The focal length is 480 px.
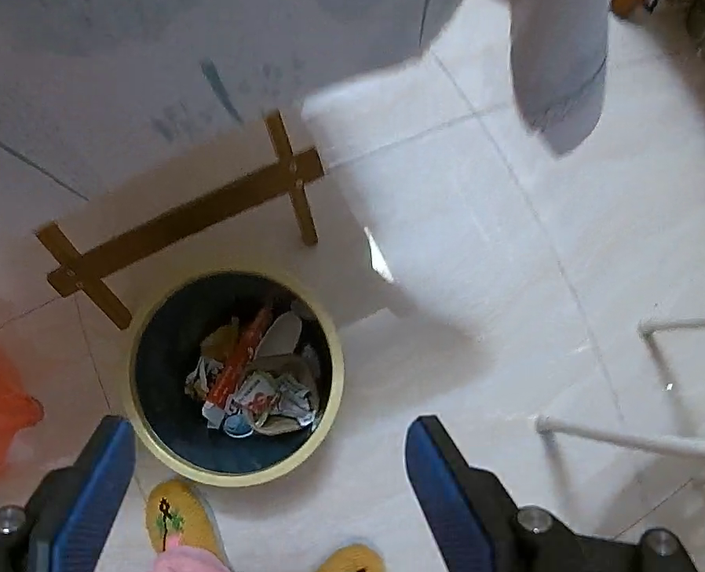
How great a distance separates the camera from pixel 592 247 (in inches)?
30.37

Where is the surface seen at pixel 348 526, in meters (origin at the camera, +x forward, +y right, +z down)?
(0.669, 0.004, 0.366)

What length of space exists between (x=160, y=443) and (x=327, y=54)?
0.424 metres

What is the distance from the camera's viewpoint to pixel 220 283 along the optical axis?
52.5cm

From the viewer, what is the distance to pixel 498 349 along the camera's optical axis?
732 mm

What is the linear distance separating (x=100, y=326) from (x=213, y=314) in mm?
276

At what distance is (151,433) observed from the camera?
462 millimetres

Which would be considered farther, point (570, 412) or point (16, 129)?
point (570, 412)

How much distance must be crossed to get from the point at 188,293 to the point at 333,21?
38.2 cm

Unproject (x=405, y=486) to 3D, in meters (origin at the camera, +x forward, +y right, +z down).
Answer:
(0.685, 0.089, 0.301)

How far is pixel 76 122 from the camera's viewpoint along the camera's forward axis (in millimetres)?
180

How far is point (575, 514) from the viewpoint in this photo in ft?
2.229

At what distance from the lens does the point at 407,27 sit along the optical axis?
22.8 cm

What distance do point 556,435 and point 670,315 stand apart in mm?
323

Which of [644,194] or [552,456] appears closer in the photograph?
[552,456]

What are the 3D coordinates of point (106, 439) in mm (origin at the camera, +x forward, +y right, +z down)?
(95, -55, 35)

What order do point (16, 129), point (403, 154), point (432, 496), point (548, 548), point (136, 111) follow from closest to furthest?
point (548, 548) → point (432, 496) → point (16, 129) → point (136, 111) → point (403, 154)

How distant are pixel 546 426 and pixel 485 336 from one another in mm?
175

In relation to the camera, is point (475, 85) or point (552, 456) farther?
point (475, 85)

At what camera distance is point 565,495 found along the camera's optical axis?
2.252 ft

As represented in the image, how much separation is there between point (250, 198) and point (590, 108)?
0.447 metres

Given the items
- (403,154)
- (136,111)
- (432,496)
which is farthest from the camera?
(403,154)

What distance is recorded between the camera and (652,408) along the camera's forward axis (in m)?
0.716
